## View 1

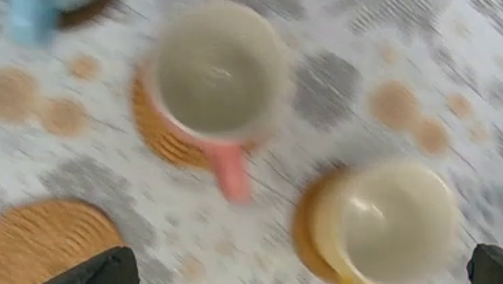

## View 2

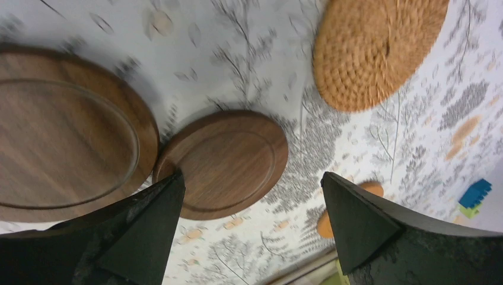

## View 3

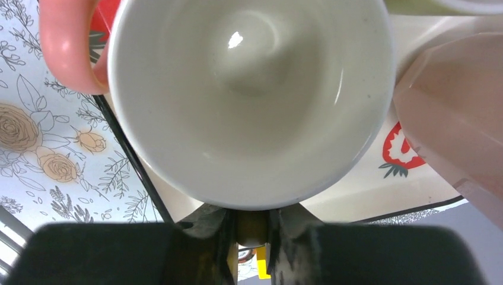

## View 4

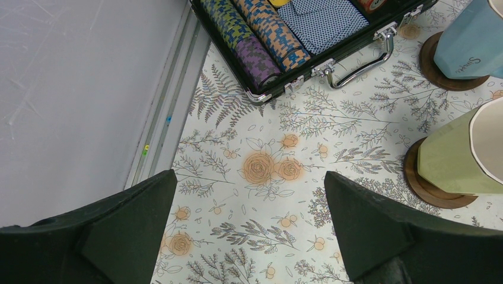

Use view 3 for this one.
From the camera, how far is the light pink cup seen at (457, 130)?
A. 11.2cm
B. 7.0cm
A
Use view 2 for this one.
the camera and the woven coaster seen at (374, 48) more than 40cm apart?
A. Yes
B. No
B
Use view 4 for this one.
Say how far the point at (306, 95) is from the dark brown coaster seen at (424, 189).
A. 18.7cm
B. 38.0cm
A
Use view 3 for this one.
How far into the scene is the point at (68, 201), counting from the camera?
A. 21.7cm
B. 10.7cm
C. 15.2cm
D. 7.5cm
A
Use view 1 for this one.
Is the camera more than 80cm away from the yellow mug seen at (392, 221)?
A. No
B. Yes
A
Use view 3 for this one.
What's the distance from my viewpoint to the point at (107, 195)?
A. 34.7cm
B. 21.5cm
B
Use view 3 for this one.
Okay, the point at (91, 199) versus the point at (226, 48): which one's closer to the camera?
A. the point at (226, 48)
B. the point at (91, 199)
A
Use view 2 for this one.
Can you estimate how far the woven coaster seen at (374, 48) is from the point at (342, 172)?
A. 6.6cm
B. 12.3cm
B
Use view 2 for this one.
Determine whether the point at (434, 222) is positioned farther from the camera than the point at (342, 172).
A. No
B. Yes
A
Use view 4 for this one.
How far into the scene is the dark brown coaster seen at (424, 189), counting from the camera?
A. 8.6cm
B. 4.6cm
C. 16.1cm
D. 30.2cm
D
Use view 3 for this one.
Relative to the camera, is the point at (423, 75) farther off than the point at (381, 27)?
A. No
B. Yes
B
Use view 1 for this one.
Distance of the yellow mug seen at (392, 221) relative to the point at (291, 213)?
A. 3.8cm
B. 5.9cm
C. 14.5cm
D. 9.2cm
D
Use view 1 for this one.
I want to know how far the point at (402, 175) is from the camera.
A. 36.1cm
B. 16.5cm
A
